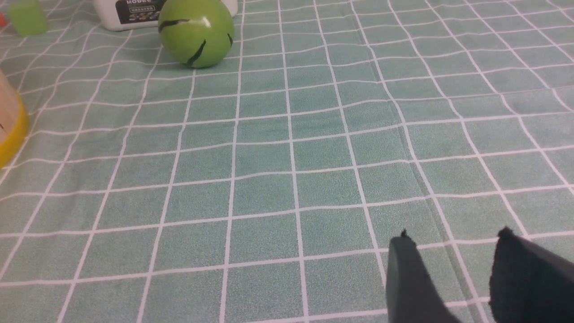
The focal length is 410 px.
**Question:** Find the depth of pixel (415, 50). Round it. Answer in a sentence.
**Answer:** The scene depth at pixel (415, 50) is 44 centimetres.

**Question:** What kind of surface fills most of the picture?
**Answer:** It is a pale green cloth with a grid of white lines.

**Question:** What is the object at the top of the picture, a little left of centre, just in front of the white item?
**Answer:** It is a round green object that looks like a piece of fruit.

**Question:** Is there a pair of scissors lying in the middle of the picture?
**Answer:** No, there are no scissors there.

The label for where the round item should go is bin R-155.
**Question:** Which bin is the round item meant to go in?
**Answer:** Bin R-155

